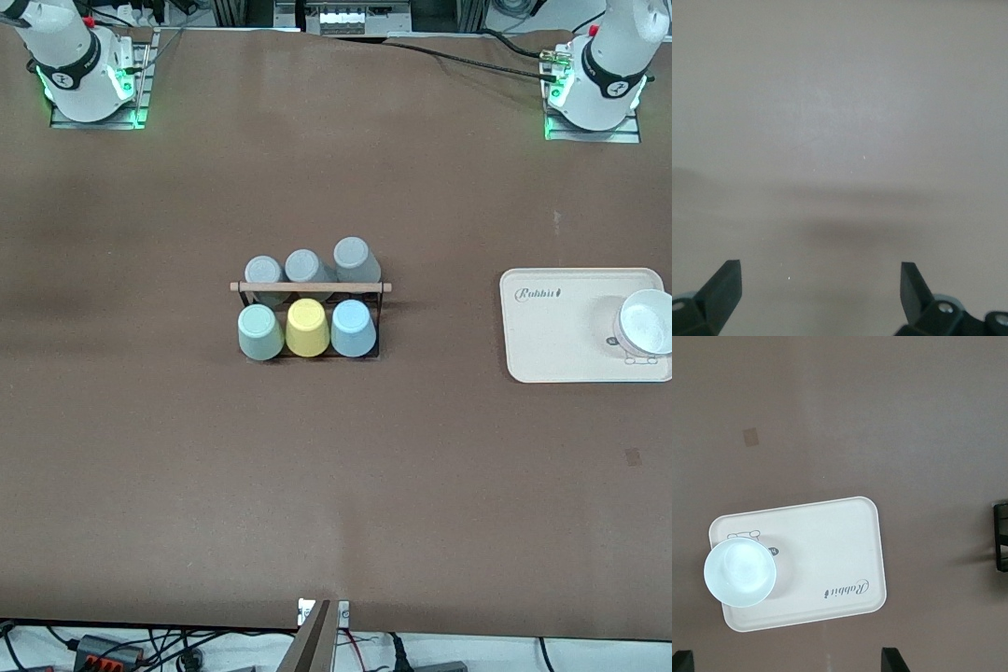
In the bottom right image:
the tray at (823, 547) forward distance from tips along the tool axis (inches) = 16.7
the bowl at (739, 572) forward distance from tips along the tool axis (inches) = 15.8
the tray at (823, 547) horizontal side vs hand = right
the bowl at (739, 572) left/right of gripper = left
